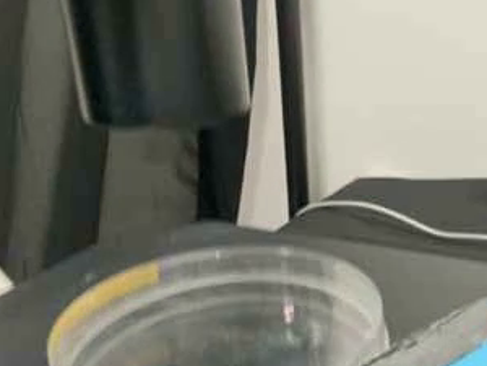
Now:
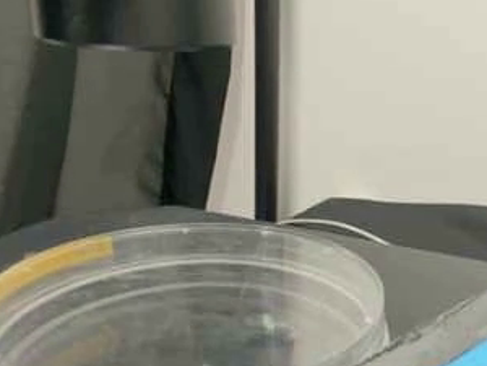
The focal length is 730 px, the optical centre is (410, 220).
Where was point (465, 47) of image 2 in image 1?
[486, 129]
